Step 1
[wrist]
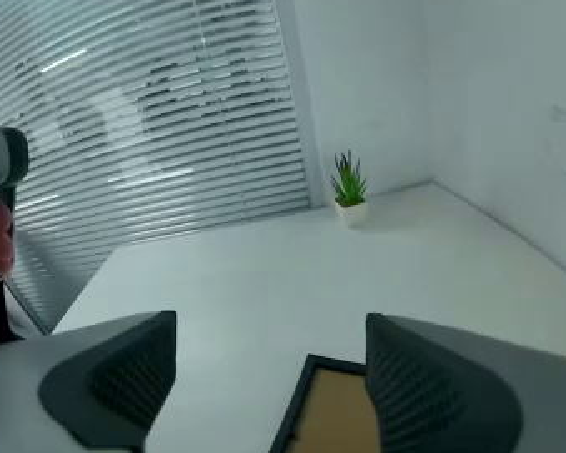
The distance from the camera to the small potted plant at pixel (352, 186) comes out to 19.0 inches.
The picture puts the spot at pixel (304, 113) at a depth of 19.6 inches.
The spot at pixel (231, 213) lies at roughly 24.3 inches from the camera.
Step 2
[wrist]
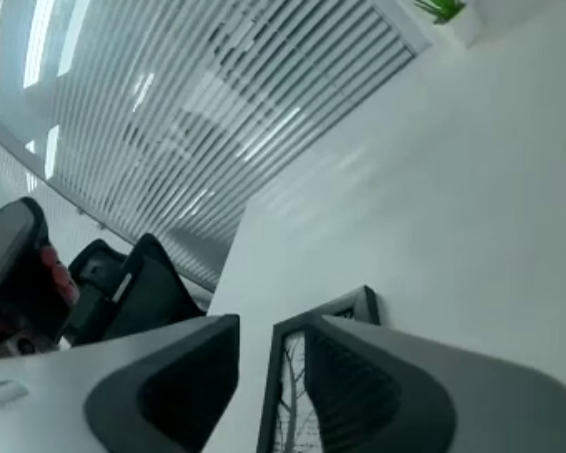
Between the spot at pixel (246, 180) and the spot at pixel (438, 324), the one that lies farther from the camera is the spot at pixel (246, 180).
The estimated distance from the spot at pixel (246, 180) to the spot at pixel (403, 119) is 17.4 inches.
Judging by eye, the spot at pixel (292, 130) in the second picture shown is 21.6 inches from the camera.
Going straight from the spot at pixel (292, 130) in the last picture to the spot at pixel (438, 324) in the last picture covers 19.3 inches.
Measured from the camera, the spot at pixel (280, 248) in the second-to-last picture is 19.3 inches away.
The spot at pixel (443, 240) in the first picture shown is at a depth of 16.2 inches.
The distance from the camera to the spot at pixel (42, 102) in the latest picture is 20.6 inches.
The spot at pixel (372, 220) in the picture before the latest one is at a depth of 20.2 inches.
